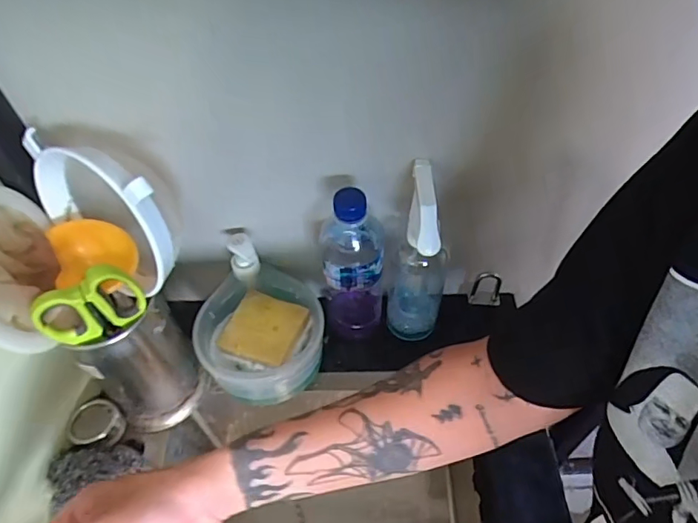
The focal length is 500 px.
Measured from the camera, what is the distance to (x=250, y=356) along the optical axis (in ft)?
1.80

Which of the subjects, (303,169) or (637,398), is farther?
(303,169)

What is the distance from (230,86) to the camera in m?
0.40

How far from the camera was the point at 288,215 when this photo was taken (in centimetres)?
58.9

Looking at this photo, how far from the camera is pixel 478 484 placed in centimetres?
54.3

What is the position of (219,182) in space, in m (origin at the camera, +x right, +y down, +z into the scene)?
(-0.137, -0.084, 0.534)

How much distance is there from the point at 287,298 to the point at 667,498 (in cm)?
40.9

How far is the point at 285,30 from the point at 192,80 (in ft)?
0.42

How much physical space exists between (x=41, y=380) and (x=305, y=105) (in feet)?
1.23

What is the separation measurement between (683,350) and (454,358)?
18.1 cm

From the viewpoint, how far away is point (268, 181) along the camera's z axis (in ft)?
1.75

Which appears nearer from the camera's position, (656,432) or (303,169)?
(656,432)

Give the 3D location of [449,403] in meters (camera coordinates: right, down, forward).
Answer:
(0.079, 0.111, 0.387)

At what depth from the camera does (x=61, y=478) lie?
0.47 meters

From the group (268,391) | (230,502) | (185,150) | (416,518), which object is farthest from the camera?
(416,518)

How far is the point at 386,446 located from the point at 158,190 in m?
0.31

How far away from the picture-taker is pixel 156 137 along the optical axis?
476 millimetres

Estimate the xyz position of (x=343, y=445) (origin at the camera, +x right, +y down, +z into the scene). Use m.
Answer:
(-0.004, 0.140, 0.380)

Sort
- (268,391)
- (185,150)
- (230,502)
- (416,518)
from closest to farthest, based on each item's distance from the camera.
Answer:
1. (230,502)
2. (185,150)
3. (268,391)
4. (416,518)

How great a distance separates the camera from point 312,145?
0.48m

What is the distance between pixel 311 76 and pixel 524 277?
0.40 meters

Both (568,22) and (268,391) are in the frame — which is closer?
(568,22)

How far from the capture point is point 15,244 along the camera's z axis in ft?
1.37
